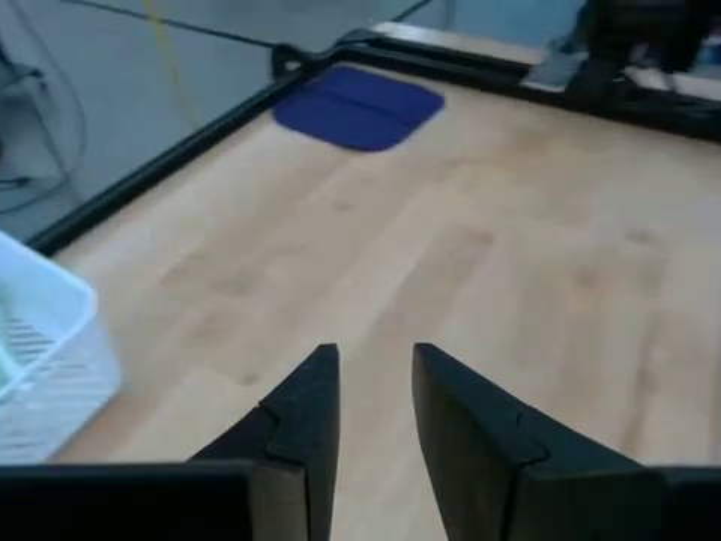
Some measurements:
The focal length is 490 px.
Please report the distance between the lens and the spot at pixel column 21, row 346. I need it in m. Answer in a sentence.
=> The z-distance from the camera to the spot at pixel column 21, row 346 is 0.366 metres.
How far does the spot at pixel column 116, row 113 lie from the point of view of this shot? I need it in m. Answer in a sentence.
=> From the lens, the spot at pixel column 116, row 113 is about 2.441 metres away.
Can you tell me which is farther away, the spot at pixel column 466, row 414 or the spot at pixel column 609, row 145? Answer in a sentence.
=> Between the spot at pixel column 466, row 414 and the spot at pixel column 609, row 145, the more distant from the lens is the spot at pixel column 609, row 145.
Report the point-to-point distance between the spot at pixel column 609, row 145 and the spot at pixel column 107, row 317. I need it in m. Answer in a sentence.
=> The direct distance between the spot at pixel column 609, row 145 and the spot at pixel column 107, row 317 works out to 0.566 metres.
Find the depth of the spot at pixel column 685, row 436. I need it in m. Answer in a sentence.
=> The distance from the camera to the spot at pixel column 685, row 436 is 0.329 metres.
Please verify whether the lens is less than 0.8 metres from the spot at pixel column 144, row 287.
=> yep
